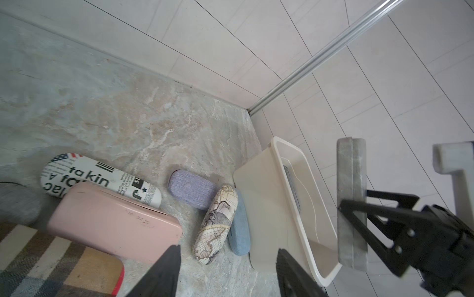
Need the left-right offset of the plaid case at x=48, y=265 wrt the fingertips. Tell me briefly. For the plaid case at x=48, y=265: 7.3 inches left.
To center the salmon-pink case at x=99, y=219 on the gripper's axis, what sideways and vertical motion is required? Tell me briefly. It's 6.7 inches left and 3.1 inches down.
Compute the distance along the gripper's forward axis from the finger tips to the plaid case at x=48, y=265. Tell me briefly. 1.6 inches or so.
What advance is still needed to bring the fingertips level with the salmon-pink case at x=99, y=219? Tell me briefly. About 3.8 inches, forward only.
